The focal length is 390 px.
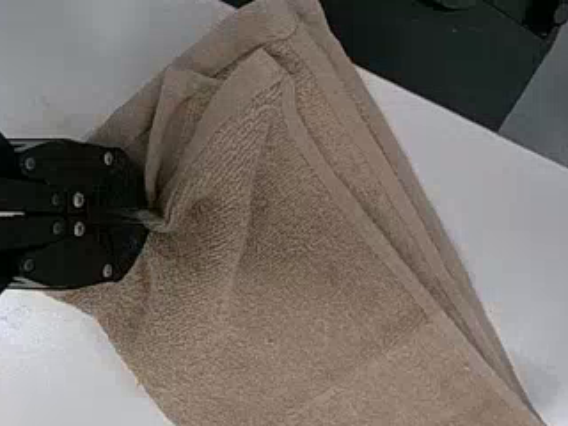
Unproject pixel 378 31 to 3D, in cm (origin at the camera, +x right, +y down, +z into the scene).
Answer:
(15.4, -29.6, 62.6)

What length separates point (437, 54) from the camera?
659mm

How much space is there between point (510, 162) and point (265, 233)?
0.499 ft

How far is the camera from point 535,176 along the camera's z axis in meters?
0.239

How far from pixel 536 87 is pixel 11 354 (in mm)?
1312

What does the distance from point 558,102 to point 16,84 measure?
53.11 inches

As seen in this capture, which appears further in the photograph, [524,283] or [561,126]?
[561,126]

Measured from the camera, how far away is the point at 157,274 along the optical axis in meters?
0.216

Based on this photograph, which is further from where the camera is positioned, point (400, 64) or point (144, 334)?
point (400, 64)

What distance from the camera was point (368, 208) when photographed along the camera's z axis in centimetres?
23.3

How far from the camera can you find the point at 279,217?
0.226m

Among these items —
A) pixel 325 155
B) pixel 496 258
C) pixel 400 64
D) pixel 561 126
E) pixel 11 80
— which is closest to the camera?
pixel 11 80

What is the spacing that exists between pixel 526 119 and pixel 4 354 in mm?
1309

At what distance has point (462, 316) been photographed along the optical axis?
261 millimetres

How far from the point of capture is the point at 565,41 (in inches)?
41.61

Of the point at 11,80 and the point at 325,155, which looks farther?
the point at 325,155

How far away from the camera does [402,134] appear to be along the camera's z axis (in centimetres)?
21.4

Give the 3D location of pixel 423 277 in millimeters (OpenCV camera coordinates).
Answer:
(91, 43, 255)

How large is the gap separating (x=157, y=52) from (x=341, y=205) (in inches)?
5.03

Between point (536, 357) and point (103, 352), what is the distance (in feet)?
1.036

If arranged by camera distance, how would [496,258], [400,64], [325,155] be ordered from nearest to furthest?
[325,155]
[496,258]
[400,64]

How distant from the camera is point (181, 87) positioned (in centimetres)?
18.7

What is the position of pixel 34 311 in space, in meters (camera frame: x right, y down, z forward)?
(-0.140, 0.055, 0.212)
